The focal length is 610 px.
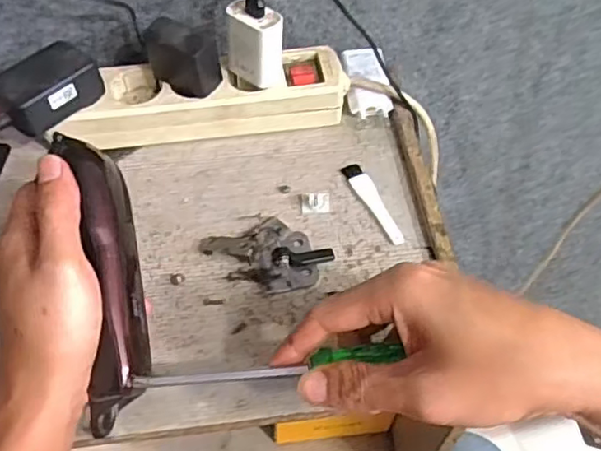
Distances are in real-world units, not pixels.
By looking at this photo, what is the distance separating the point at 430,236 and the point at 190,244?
6.60 inches

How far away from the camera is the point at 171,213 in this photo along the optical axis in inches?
17.46

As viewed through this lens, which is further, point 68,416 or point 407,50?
point 407,50

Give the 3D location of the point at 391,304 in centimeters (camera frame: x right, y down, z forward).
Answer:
(4.3, 3.7, 28.9)

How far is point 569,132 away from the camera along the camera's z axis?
65.5 cm

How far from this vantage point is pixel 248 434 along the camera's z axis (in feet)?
2.049

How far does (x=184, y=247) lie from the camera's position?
16.84 inches

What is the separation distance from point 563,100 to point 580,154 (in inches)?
3.81

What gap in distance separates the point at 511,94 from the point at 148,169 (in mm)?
357

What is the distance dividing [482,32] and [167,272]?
33.6cm

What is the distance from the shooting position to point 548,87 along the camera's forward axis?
1.945 ft

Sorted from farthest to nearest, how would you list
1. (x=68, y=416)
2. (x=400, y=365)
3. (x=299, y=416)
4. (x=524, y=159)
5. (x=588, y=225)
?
(x=588, y=225), (x=524, y=159), (x=299, y=416), (x=68, y=416), (x=400, y=365)

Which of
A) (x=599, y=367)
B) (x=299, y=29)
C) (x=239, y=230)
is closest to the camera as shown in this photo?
(x=599, y=367)

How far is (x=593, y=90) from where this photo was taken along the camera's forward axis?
607 mm

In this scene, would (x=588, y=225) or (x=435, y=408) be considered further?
(x=588, y=225)

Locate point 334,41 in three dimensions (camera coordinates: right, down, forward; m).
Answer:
(0.029, -0.155, 0.516)

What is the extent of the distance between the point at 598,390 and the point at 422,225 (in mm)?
198

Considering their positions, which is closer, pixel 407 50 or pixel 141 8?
pixel 141 8

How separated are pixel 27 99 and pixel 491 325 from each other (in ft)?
1.074

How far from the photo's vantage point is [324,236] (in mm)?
434

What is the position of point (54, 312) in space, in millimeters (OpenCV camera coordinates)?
(-124, 44, 309)

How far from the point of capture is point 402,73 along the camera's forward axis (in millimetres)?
552

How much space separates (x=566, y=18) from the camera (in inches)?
20.73
